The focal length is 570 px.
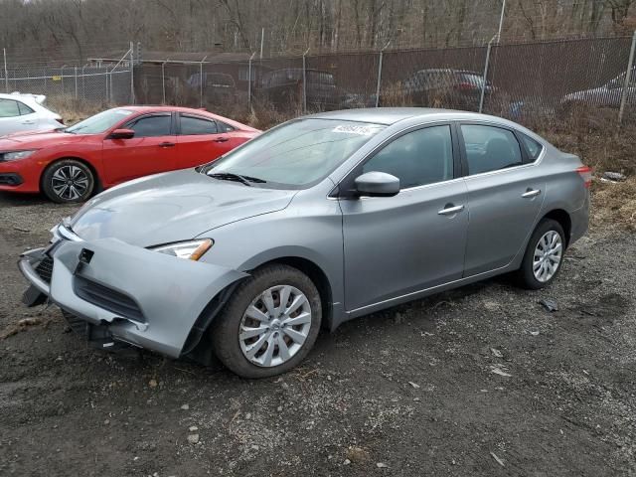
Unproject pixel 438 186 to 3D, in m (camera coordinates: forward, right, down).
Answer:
(4.14, 0.88, -0.38)

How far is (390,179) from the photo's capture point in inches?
139

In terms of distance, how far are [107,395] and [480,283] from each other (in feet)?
11.2

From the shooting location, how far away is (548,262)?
5.12 metres

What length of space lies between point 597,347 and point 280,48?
29539 millimetres

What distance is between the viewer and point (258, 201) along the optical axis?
3.44m

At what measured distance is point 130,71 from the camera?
2459 centimetres

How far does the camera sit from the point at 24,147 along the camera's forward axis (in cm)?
751

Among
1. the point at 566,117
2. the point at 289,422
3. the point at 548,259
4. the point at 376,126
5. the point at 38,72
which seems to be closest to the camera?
the point at 289,422

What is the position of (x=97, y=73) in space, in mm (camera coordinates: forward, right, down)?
(27000, -10416, -7830)

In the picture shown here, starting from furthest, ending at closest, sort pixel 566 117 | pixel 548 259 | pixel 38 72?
1. pixel 38 72
2. pixel 566 117
3. pixel 548 259

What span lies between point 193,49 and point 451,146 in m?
42.2

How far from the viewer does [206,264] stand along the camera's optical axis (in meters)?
3.01

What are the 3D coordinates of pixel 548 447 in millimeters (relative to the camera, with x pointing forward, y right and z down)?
(2920, 1177, 1070)

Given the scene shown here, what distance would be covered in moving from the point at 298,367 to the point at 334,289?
1.74ft

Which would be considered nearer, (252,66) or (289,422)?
(289,422)

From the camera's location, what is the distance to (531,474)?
2715mm

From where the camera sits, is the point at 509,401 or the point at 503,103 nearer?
the point at 509,401

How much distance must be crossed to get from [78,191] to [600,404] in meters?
6.92

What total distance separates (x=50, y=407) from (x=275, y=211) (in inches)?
63.6

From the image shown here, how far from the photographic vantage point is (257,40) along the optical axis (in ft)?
118

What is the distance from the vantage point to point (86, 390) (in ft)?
10.5

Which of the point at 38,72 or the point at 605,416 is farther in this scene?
the point at 38,72
